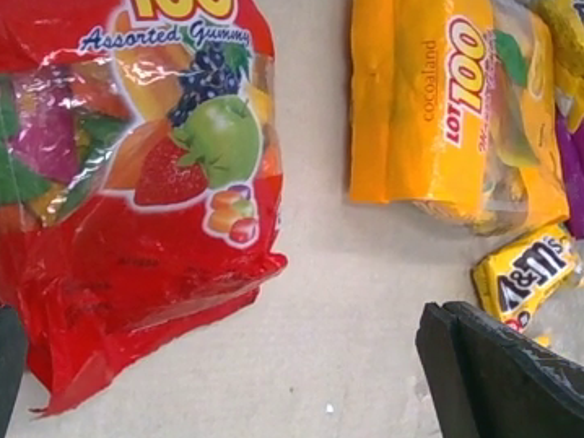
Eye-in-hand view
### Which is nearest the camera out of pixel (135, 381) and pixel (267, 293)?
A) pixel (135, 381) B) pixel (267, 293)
A

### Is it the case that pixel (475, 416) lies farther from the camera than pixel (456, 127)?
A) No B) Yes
A

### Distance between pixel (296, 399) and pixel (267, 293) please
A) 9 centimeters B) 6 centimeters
B

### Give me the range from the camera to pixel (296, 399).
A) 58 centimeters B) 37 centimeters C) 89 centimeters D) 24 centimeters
B

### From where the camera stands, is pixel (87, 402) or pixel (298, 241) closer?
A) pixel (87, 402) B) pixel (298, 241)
A

